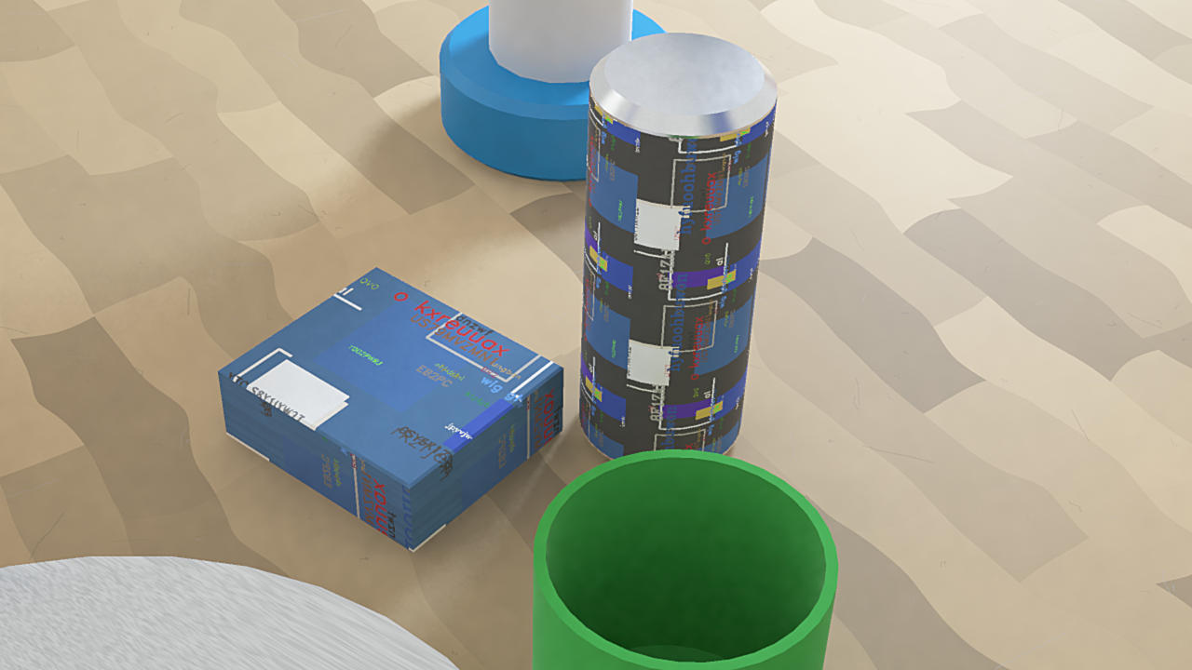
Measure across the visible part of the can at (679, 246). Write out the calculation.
Physical size ~ 5.2 cm
Endpoints: (584, 244), (760, 249)
Size in pixels = sqrt((760 - 584)**2 + (249 - 244)**2) = 176 px
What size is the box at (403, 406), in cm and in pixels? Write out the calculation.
Physical size ~ 8.7 cm
Endpoints: (282, 329), (509, 473)
Size in pixels = sqrt((509 - 282)**2 + (473 - 329)**2) = 269 px
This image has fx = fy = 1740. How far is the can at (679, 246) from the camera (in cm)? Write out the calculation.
Distance = focal length * physical size / size in pixels = 1740 * 5.2 / 176 = 51.4 cm
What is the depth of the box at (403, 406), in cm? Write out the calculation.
Distance = focal length * physical size / size in pixels = 1740 * 8.7 / 269 = 56.3 cm
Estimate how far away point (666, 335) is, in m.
0.51
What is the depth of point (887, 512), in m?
0.54
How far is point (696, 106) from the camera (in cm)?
47.3
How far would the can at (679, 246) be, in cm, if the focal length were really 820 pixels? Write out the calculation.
Distance = focal length * physical size / size in pixels = 820 * 5.2 / 176 = 24.2 cm
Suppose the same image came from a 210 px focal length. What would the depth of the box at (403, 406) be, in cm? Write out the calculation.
Distance = focal length * physical size / size in pixels = 210 * 8.7 / 269 = 6.8 cm
